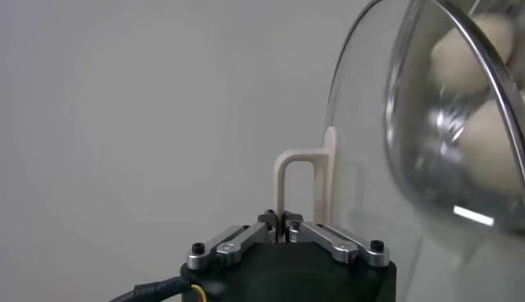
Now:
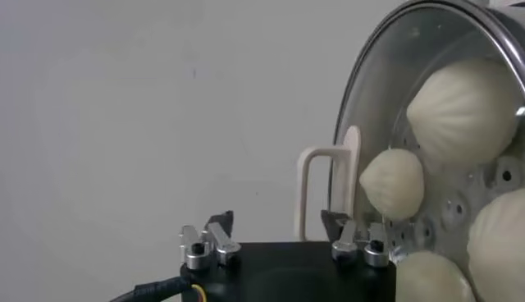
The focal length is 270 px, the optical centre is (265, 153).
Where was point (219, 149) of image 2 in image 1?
[265, 51]
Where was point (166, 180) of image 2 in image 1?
[207, 79]
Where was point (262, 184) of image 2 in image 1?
[304, 92]
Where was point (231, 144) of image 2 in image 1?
[278, 46]
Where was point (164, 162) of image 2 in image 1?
[207, 59]
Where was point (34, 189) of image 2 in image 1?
[75, 77]
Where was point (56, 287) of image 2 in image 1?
[89, 177]
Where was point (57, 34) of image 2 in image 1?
out of view
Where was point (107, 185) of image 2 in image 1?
[147, 79]
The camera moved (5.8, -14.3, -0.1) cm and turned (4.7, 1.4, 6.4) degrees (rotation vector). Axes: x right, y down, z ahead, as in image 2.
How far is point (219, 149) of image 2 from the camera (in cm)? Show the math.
Same point in image 1: (265, 51)
Lens distortion: small
Corrected for the turn = (265, 51) rotated by (-4.7, -1.4, -6.4) degrees = (249, 76)
Disparity in y = 76 - 149 = -73 px
Pixels from centre = 76 - 153 = -77 px
Depth = (focal length * move down - pixels from centre * move ahead) / disparity = (270 * (-14.3) - (-77) * (-0.1)) / (-73) = (-3861 - 7.7) / (-73) = -3868.7 / (-73) = 53.0 cm
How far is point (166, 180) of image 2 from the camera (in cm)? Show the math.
Same point in image 1: (207, 79)
Lens distortion: small
Corrected for the turn = (207, 79) rotated by (-4.7, -1.4, -6.4) degrees = (195, 109)
Disparity in y = 109 - 180 = -71 px
Pixels from centre = 109 - 153 = -44 px
Depth = (focal length * move down - pixels from centre * move ahead) / disparity = (270 * (-14.3) - (-44) * (-0.1)) / (-71) = (-3861 - 4.4) / (-71) = -3865.4 / (-71) = 54.4 cm
